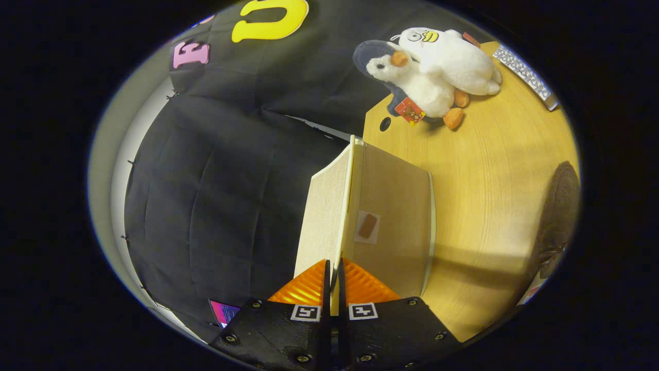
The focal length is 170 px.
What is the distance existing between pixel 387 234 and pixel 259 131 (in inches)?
35.15

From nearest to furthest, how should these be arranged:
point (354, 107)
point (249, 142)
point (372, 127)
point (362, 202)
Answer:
point (362, 202) < point (372, 127) < point (354, 107) < point (249, 142)

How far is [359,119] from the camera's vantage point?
789 mm

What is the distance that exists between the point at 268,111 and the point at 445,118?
92.0 cm

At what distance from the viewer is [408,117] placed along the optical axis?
0.244 meters

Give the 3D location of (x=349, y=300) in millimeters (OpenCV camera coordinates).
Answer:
(9, 73, 79)

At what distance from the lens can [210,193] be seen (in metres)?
0.700

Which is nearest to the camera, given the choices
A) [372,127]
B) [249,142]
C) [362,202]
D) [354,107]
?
[362,202]

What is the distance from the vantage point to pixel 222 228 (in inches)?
27.91

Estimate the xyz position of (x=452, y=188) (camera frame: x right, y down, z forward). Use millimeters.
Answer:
(197, -6, 232)

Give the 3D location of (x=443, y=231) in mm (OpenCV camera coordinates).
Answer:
(178, 73, 228)

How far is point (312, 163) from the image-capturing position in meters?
0.888

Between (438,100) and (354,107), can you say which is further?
(354,107)

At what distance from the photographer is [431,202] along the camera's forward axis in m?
0.251

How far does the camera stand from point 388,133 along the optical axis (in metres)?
0.464

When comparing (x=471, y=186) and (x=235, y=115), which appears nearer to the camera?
(x=471, y=186)

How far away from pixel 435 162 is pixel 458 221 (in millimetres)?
138

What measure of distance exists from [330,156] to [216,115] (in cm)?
76.4

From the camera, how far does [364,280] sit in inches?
4.05

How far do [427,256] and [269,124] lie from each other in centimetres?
96.8

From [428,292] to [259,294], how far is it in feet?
3.039

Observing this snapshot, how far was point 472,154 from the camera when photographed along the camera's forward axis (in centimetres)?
19.8
